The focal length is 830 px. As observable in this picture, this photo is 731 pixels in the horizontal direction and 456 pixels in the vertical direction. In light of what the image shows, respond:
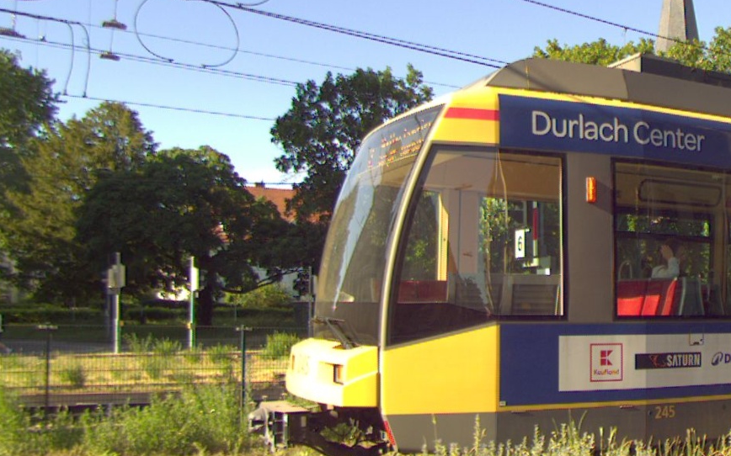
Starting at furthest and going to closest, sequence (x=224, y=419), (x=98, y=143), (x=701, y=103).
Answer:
(x=98, y=143), (x=701, y=103), (x=224, y=419)

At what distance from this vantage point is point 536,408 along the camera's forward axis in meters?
6.09

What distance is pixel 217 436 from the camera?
20.2 feet

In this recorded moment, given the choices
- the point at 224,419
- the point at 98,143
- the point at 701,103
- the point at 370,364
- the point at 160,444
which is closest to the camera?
the point at 370,364

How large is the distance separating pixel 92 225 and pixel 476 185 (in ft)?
129

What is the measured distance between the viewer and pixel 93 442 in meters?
7.90

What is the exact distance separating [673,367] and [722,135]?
201cm

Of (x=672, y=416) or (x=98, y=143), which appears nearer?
(x=672, y=416)

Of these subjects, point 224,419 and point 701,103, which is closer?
point 224,419

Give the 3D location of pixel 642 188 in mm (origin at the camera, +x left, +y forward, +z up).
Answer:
(-3165, 9176, 466)

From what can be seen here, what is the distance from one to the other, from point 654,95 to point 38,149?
5987cm

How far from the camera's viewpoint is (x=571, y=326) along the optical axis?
20.2 feet

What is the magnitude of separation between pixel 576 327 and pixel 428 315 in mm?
1199

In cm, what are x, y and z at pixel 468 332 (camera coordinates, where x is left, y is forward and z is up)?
(-76, 601, -73)

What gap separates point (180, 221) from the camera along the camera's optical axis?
4405 centimetres

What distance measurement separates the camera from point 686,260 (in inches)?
382

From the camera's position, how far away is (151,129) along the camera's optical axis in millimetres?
64363

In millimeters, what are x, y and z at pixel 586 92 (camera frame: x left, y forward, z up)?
(-1826, 6760, 1084)

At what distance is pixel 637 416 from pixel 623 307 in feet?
2.77

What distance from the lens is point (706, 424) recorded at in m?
6.56

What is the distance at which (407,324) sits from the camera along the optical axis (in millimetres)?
5936

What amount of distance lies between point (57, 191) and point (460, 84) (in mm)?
60663
